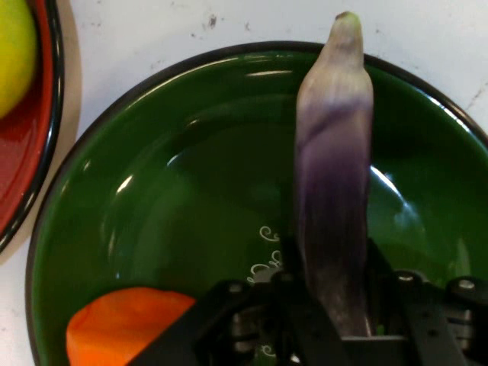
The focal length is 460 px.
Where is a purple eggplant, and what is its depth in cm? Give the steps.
Location: (334, 103)
Opposite edges: (295, 173), (369, 174)
Size in pixels = √((369 − 295)² + (174 − 173)²) = 74 px
Real size ≈ 2.5 cm
Depth = focal length × real size / size in pixels = 460 × 2.5 / 74 = 15.5 cm
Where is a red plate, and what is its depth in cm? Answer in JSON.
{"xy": [29, 130], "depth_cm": 23.3}
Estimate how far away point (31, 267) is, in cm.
21.0
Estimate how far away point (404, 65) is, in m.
0.225
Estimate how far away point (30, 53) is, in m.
0.201
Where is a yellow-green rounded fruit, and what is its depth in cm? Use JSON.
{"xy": [17, 27], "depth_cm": 19.2}
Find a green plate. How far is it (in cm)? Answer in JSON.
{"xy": [168, 197], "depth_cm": 23.2}
